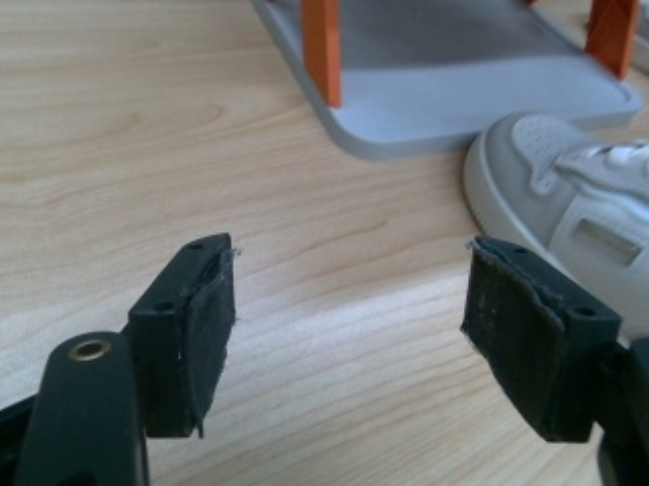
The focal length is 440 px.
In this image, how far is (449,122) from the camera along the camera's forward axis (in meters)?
0.26

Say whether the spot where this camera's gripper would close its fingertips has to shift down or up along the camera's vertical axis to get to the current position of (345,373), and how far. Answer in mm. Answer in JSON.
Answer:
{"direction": "down", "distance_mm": 41}

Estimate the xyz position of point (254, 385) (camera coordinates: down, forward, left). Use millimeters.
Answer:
(50, 153, 25)

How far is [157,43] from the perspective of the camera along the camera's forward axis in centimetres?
25.1

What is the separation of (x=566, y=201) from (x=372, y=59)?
0.15 metres

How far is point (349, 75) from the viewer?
261mm

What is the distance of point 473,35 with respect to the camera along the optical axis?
1.074ft

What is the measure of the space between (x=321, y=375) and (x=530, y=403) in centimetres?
9.3

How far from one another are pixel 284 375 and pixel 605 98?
300mm

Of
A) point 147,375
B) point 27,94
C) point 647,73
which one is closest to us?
point 147,375

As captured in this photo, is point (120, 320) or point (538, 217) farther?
point (538, 217)

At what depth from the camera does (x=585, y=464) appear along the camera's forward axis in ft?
0.54

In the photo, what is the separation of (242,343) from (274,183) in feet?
0.27

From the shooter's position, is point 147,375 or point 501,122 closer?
point 147,375

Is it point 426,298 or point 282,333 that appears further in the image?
point 426,298

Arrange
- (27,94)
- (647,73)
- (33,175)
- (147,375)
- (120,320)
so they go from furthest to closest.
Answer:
(647,73) > (27,94) > (33,175) > (120,320) > (147,375)

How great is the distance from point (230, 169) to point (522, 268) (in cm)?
15.3

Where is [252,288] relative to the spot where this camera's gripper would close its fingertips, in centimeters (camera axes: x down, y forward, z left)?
(1.1, 6.0, 3.4)

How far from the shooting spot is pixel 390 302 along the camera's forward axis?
0.18 metres

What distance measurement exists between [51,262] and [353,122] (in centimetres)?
15.7

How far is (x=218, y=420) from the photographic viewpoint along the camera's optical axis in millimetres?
144

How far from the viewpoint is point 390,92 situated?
261 mm

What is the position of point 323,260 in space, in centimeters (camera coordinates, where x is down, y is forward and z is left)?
(0.7, 19.0, 0.1)

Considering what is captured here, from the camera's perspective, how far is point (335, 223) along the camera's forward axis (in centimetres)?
20.3

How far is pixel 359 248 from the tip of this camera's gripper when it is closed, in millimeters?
85

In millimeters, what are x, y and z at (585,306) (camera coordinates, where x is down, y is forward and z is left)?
(10, 72, -42)

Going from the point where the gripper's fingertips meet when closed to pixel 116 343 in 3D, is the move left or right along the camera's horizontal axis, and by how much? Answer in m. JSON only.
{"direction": "left", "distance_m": 0.037}
